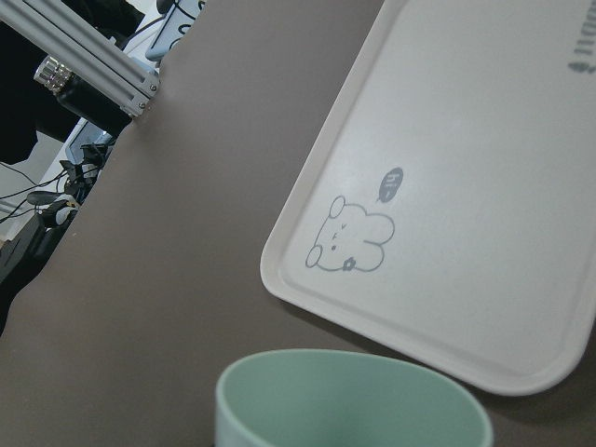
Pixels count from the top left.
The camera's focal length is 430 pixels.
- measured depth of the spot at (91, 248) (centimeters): 56.6
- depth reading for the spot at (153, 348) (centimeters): 39.4
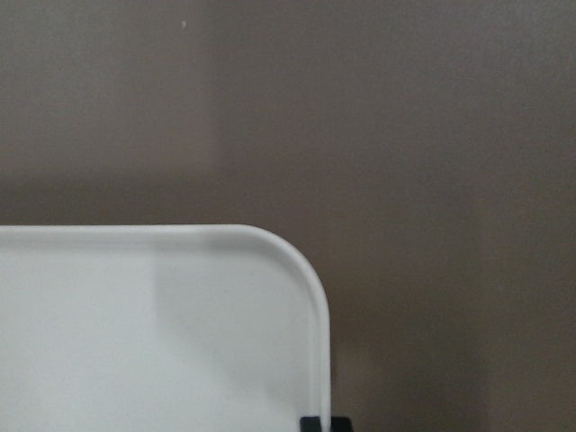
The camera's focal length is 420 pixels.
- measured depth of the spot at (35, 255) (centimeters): 20.2
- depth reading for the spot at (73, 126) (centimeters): 24.0
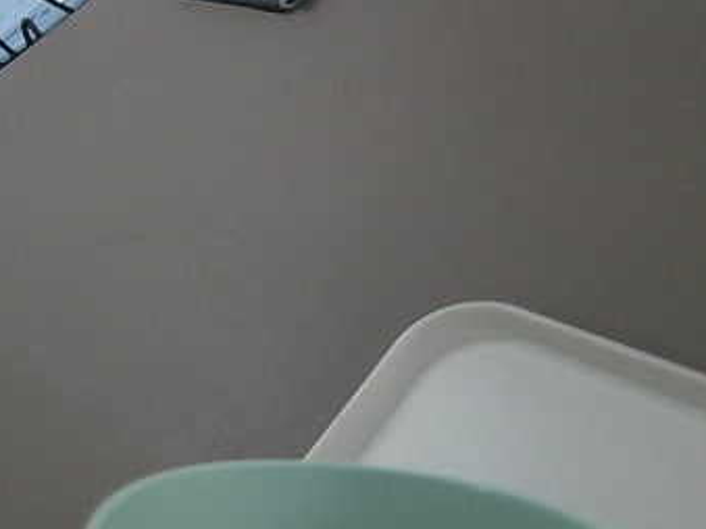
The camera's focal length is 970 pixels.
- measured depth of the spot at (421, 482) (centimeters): 17.8
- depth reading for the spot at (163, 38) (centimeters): 64.5
